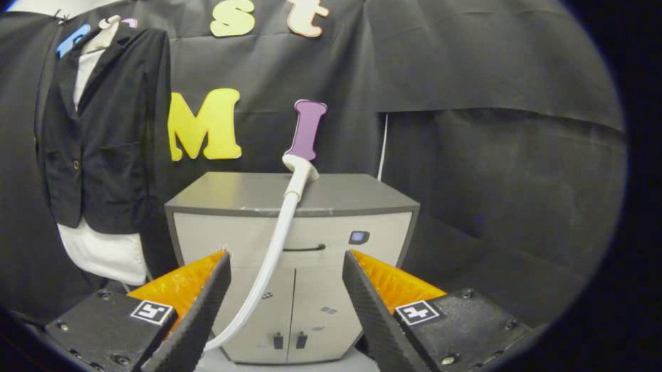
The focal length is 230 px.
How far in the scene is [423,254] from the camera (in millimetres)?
800

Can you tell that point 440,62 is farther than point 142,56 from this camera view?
Yes

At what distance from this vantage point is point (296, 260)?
0.459 metres

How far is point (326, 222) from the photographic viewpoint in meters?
0.436

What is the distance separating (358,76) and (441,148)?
494mm

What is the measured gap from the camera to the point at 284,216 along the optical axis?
0.389 meters

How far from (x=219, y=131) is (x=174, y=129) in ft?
0.625

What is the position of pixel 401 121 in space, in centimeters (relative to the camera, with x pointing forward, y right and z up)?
(86.8, 29.3, 28.7)

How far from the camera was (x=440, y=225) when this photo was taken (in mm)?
732

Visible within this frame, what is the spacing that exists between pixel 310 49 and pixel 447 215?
905mm

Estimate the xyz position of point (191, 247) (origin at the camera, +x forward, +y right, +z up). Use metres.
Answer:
(0.394, -0.278, -0.154)

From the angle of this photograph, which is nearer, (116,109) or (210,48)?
(116,109)

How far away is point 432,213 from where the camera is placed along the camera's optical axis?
766 mm

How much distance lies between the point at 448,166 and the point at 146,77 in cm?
91.8

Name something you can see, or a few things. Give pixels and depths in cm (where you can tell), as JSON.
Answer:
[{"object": "white shirt", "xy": [103, 255]}, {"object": "black jacket", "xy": [103, 134], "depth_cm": 31.0}, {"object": "grey cabinet", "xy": [292, 261], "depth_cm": 45.8}, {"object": "garment steamer", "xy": [304, 138], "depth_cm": 91.4}]

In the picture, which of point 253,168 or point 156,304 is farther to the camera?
point 253,168

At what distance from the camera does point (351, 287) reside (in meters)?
0.130

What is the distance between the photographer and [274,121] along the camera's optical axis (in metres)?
0.855
